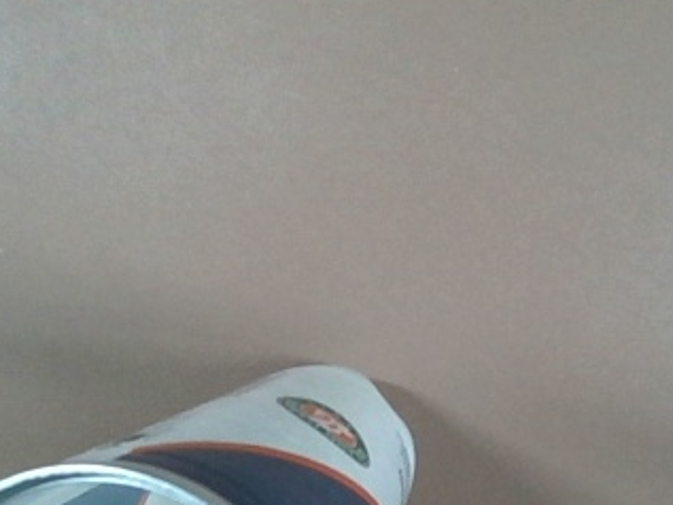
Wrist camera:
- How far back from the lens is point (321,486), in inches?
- roughly 6 inches
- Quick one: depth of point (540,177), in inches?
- roughly 13 inches
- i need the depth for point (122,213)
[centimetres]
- roughly 36 centimetres
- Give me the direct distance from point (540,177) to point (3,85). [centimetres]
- roughly 23 centimetres
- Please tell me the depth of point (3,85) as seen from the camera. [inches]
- roughly 15 inches
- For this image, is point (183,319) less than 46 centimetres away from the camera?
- yes
